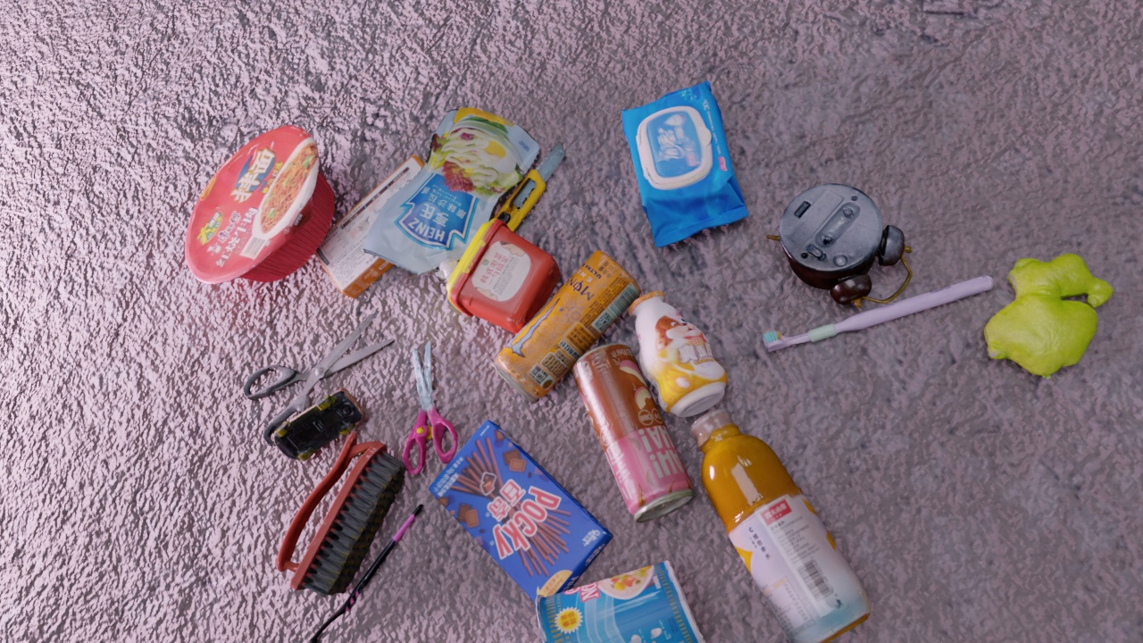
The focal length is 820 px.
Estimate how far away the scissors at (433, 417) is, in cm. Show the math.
Opposite edges: (430, 341), (418, 474)
Real size across the line of sight: about 12.8 cm
Size in the image = sqrt((430 - 418)^2 + (474 - 341)^2) = 134 px
Depth = focal length * real size / size in the image = 820 * 12.8 / 134 = 78.3 cm
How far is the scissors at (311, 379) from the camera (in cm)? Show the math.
Opposite edges: (269, 444), (392, 339)
Real size across the line of sight: about 16.7 cm
Size in the image = sqrt((392 - 269)^2 + (444 - 339)^2) = 162 px
Depth = focal length * real size / size in the image = 820 * 16.7 / 162 = 84.5 cm
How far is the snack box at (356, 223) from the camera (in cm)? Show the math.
Opposite edges: (424, 164), (322, 267)
Real size across the line of sight: about 15.4 cm
Size in the image = sqrt((424 - 322)^2 + (267 - 164)^2) = 145 px
Depth = focal length * real size / size in the image = 820 * 15.4 / 145 = 87.1 cm
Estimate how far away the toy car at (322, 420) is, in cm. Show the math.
Opposite edges: (280, 450), (357, 402)
Real size across the line of sight: about 9.0 cm
Size in the image = sqrt((357 - 280)^2 + (450 - 402)^2) = 91 px
Depth = focal length * real size / size in the image = 820 * 9.0 / 91 = 81.1 cm
